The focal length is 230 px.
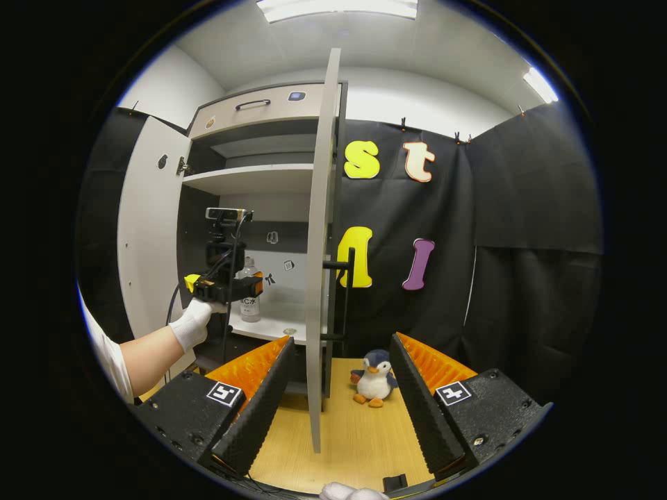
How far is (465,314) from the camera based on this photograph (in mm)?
1038

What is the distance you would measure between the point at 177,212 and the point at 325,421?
87.9 cm

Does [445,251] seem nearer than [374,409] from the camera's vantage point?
No

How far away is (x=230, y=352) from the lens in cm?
68.5

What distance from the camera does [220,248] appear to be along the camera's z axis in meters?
0.346

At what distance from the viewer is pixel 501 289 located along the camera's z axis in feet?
2.806

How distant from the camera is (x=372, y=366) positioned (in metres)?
0.577

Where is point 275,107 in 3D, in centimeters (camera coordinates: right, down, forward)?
(-15.7, -43.4, 45.5)

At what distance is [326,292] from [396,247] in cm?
63.8

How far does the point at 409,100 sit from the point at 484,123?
0.598 metres

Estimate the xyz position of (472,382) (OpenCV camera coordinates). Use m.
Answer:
(0.060, 0.065, 0.063)

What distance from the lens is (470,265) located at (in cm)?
103.0

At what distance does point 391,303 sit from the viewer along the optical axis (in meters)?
1.023

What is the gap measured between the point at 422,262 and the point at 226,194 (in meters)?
0.947

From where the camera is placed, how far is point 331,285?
464 millimetres

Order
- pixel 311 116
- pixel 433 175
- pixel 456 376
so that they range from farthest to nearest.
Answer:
1. pixel 433 175
2. pixel 311 116
3. pixel 456 376

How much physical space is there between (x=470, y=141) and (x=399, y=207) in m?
0.759

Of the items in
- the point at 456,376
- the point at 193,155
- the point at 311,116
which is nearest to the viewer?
the point at 456,376

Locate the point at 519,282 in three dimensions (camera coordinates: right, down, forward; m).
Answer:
(0.882, 0.171, 0.754)

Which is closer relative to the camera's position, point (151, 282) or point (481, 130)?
point (151, 282)

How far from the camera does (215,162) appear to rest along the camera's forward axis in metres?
0.703

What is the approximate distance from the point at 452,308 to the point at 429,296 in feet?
0.596

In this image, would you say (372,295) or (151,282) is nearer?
(151,282)
